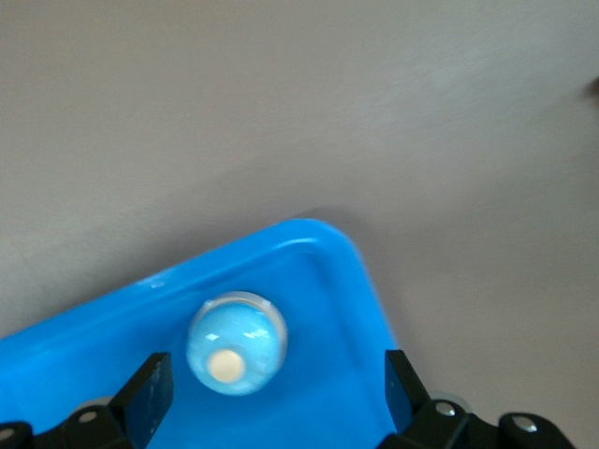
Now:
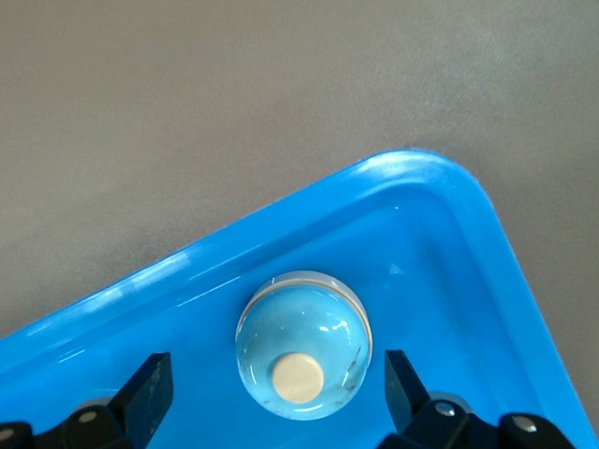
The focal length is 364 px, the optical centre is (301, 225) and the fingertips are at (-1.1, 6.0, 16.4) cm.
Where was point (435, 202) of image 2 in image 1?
[325, 254]
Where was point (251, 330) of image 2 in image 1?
[199, 332]
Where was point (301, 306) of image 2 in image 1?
[234, 317]
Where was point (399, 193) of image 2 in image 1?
[301, 246]
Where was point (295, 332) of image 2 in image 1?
[228, 335]
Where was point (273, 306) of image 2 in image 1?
[216, 316]
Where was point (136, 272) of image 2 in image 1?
[121, 287]
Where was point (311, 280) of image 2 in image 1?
[244, 299]
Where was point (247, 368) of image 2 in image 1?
[193, 357]
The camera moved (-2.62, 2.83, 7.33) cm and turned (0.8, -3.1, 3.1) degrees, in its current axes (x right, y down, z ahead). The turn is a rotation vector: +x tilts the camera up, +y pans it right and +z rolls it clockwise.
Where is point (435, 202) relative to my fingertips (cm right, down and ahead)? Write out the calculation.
Match in image 1: (325, 254)
Lens distortion: small
With the camera's turn undone = (325, 254) rotated by (-0.8, 3.1, -3.1) degrees = (347, 257)
Disparity in x = 347 - 435 = -88 px
Pixels from centre = 347 - 301 = 46 px
Depth = (focal length * move right - pixels from centre * move ahead) / disparity = (364 * (-2.62) - 46 * 7.33) / (-88) = (-953.68 - 337.18) / (-88) = -1290.86 / (-88) = 14.7 cm
Right of the camera = (x - centre x) * depth / focal length = (435 - 301) * 14.7 / 364 = 5.4 cm
Down from the camera = (y - centre y) * depth / focal length = (202 - 225) * 14.7 / 364 = -0.9 cm
From the fingertips = (right, down, depth) - fingertips = (5.4, -0.9, 14.7) - (-1.1, 6.0, 16.4) = (6.5, -6.9, -1.7) cm
If I closed now, would that point be between the fingertips? no
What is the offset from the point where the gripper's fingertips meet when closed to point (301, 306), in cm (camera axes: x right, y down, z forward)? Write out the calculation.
Match in image 1: (234, 317)
Lens distortion: small
With the camera's turn undone = (234, 317) rotated by (-0.8, 3.1, -3.1) degrees = (259, 325)
Disparity in x = 259 - 301 = -42 px
Pixels from centre = 259 - 301 = -42 px
Depth = (focal length * move right - pixels from centre * move ahead) / disparity = (364 * (-2.62) - (-42) * 7.33) / (-42) = (-953.68 - (-307.86)) / (-42) = -645.82 / (-42) = 15.4 cm
Right of the camera = (x - centre x) * depth / focal length = (301 - 301) * 15.4 / 364 = 0.0 cm
Down from the camera = (y - centre y) * depth / focal length = (306 - 225) * 15.4 / 364 = 3.4 cm
From the fingertips = (right, down, depth) - fingertips = (0.0, 3.4, 15.4) - (-1.1, 6.0, 16.4) = (1.1, -2.6, -1.0) cm
If I closed now, would that point be between the fingertips? no
